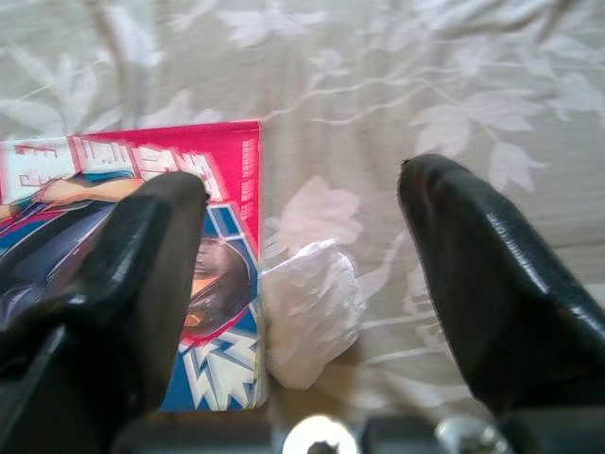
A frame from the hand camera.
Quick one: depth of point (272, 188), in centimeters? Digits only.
19.4
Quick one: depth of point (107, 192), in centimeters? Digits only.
18.9
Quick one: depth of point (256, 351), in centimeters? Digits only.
15.7
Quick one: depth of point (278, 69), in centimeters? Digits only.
23.4
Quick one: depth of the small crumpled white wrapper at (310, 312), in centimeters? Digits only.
16.7
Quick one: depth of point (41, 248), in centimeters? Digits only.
17.6
